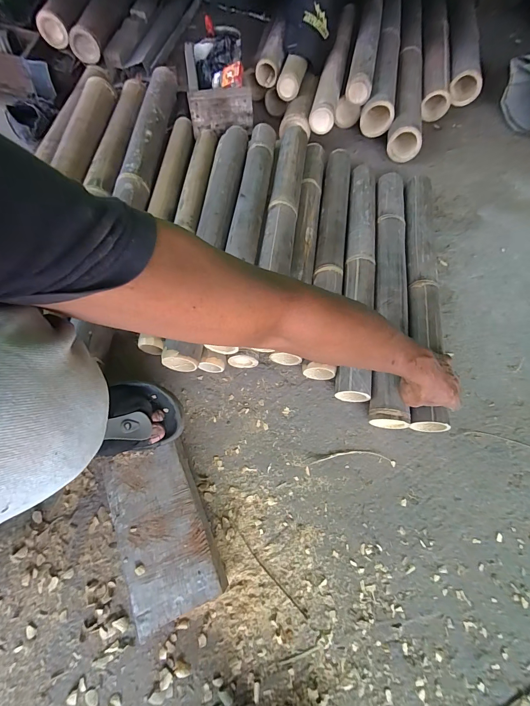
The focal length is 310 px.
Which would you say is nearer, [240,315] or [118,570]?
[240,315]

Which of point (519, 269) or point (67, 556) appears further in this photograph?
point (519, 269)

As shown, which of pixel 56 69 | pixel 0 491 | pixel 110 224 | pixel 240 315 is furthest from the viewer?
pixel 56 69

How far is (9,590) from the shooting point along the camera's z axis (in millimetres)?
476

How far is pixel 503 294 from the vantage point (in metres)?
0.702

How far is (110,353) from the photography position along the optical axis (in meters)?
0.603

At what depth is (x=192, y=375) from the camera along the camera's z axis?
608 mm

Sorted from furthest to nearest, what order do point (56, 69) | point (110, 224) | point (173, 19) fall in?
point (173, 19) > point (56, 69) > point (110, 224)

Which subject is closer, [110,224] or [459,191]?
[110,224]

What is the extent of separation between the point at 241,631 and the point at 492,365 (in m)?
0.653

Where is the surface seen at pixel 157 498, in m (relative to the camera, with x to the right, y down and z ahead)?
(-0.164, 0.222, 0.469)

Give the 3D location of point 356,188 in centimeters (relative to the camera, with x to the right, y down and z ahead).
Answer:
(22.8, -40.9, 76.3)

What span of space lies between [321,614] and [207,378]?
42.0 cm

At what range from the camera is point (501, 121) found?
100.1 centimetres

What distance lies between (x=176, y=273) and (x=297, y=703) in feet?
1.937

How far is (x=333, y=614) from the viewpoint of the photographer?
0.460 meters

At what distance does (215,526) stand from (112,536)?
0.554 ft

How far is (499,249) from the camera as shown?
759 millimetres

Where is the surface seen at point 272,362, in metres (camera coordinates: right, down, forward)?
(0.014, 0.018, 0.617)

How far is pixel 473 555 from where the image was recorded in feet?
1.597

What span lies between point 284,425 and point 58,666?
18.71 inches

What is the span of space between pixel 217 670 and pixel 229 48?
4.623 feet

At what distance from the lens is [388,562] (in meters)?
0.483
